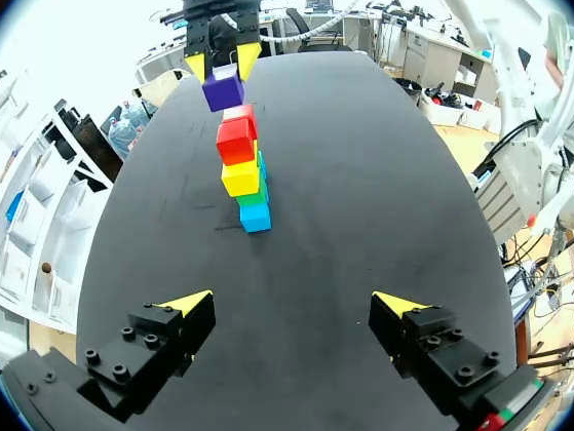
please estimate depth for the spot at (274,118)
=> 38.7 centimeters
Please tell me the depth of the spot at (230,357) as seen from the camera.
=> 18.8 centimeters
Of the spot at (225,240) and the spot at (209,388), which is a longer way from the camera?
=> The spot at (225,240)
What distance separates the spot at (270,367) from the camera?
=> 17.9 centimeters
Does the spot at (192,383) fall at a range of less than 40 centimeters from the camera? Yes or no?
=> Yes
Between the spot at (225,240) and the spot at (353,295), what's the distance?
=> 16.5 centimeters
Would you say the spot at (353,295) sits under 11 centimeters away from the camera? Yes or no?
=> No
